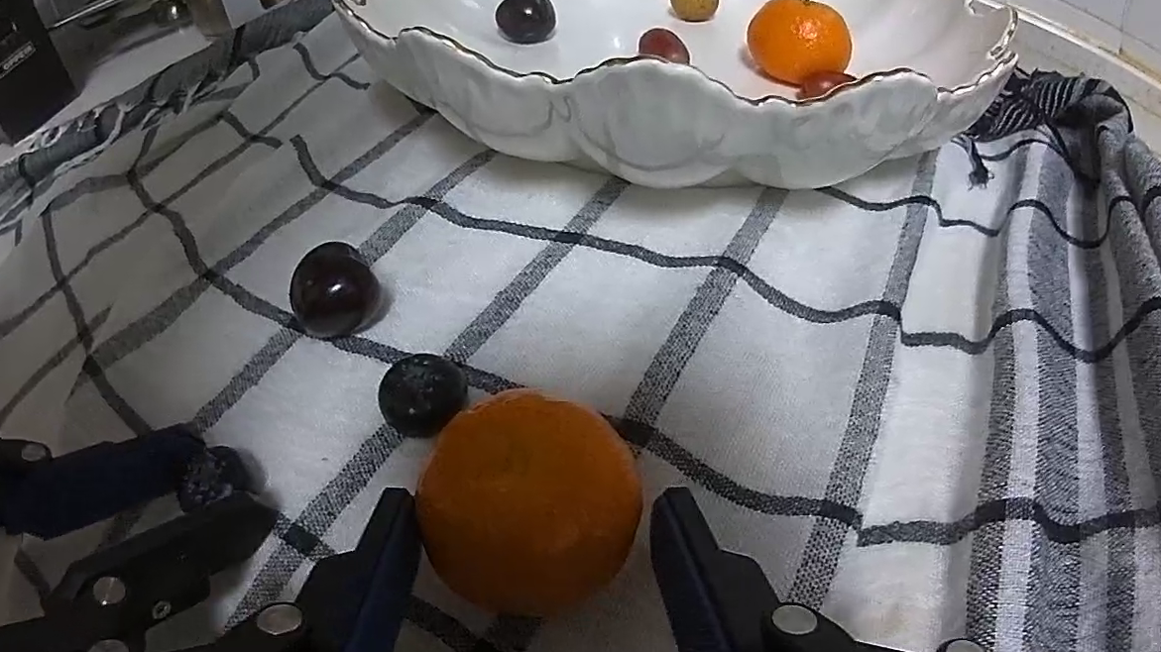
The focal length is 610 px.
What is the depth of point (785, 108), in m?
0.132
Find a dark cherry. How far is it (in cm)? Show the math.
Location: (424, 387)
Endpoints: (389, 424), (452, 361)
Size in pixels = sqrt((452 - 389)^2 + (424 - 361)^2) = 89 px
Physical size: about 2.2 cm
Depth = focal length * physical size / size in pixels = 610 * 2.2 / 89 = 15.1 cm
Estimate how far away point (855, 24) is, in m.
0.257
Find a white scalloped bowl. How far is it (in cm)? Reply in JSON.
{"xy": [931, 60], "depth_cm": 20.9}
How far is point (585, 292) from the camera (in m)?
0.179
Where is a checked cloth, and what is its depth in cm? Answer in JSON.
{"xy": [920, 387], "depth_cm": 14.4}
